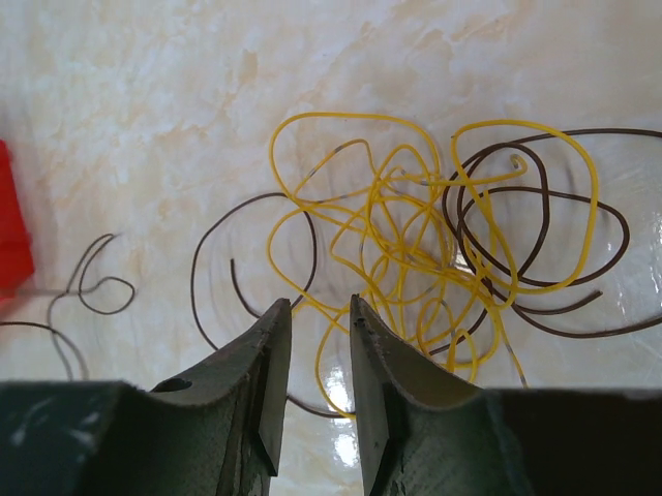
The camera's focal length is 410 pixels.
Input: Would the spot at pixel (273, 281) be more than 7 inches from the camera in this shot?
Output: yep
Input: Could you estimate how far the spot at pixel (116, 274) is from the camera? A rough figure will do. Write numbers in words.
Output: twelve inches
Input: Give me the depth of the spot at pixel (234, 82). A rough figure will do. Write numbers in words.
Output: ten inches
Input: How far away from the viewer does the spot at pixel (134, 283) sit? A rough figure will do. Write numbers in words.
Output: twelve inches
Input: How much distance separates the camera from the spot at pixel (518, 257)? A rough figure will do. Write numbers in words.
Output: seven inches
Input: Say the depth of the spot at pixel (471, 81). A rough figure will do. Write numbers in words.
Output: seven inches
